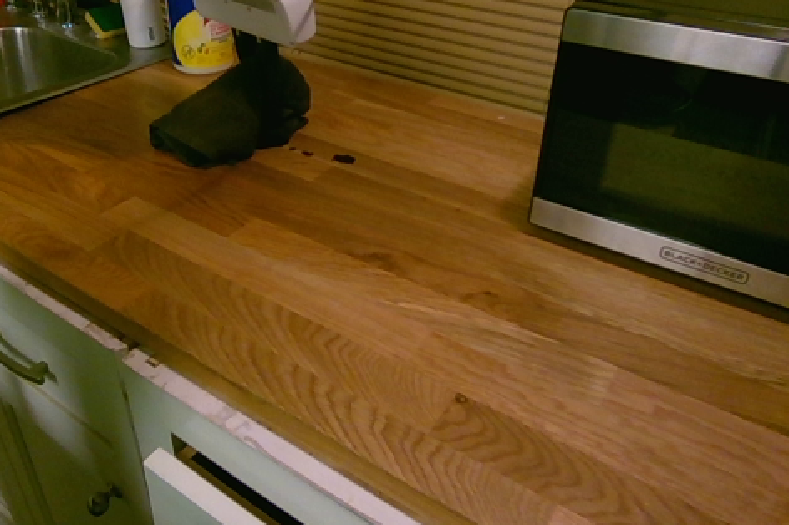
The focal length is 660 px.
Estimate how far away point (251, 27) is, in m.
0.800
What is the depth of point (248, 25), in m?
0.804
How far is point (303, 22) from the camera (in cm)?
74.3
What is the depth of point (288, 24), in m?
0.737
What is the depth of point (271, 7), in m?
0.756
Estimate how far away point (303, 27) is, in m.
0.745
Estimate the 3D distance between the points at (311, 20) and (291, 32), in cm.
2.8
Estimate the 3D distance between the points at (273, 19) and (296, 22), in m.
0.038
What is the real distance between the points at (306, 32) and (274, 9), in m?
0.045
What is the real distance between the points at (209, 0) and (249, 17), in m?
0.082
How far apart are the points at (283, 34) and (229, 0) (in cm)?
9.9
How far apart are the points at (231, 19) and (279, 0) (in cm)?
12.1
